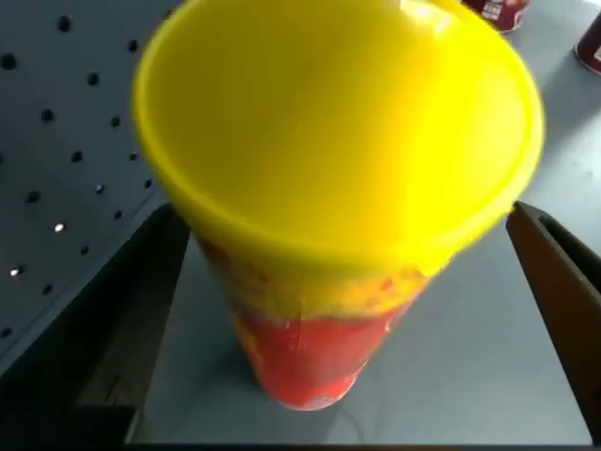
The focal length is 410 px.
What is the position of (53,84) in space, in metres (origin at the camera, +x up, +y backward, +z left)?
(0.058, -0.174, 0.101)

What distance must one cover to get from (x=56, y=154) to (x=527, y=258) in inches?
7.57

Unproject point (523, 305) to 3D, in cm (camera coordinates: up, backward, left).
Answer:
(-5.4, -26.8, -15.0)

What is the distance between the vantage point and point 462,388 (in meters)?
0.243

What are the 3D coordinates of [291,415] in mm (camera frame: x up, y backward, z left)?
(-112, -240, 5)

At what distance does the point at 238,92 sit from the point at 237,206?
0.79 inches

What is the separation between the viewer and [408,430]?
0.232 m

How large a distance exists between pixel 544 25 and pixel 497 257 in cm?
31.3

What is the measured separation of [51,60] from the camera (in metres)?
0.169

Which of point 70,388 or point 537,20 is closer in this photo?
point 70,388

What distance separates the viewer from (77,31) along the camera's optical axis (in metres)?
0.173

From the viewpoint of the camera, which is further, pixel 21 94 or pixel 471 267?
pixel 471 267

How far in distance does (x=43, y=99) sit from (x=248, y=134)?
5.84 inches

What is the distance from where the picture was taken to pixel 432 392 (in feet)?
0.795

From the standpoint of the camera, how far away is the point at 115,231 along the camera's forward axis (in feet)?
0.803

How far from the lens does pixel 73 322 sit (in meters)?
0.081

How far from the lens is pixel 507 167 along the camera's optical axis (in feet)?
0.212

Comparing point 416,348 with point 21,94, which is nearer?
point 21,94

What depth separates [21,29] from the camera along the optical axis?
155 mm

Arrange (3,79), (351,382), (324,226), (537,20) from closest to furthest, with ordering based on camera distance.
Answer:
(324,226)
(3,79)
(351,382)
(537,20)

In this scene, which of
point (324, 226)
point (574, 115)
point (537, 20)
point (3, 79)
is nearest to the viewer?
point (324, 226)

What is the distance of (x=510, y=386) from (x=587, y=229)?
14.1cm

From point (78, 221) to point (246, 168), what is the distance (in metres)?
0.186
